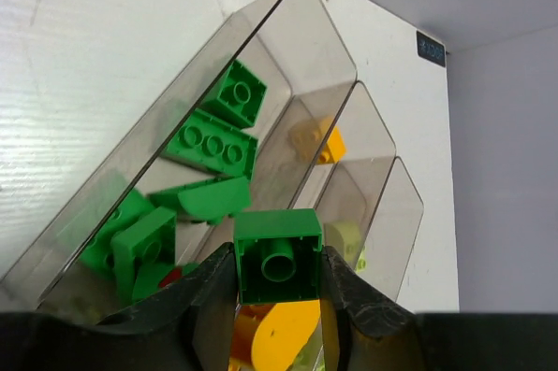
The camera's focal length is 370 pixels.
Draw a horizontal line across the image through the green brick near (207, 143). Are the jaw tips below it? Yes.
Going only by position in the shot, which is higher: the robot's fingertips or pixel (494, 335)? In the shot, the robot's fingertips appear higher than pixel (494, 335).
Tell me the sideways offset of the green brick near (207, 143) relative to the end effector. Something like 4.6 cm left.
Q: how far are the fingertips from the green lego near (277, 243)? It measures 1.7 cm.
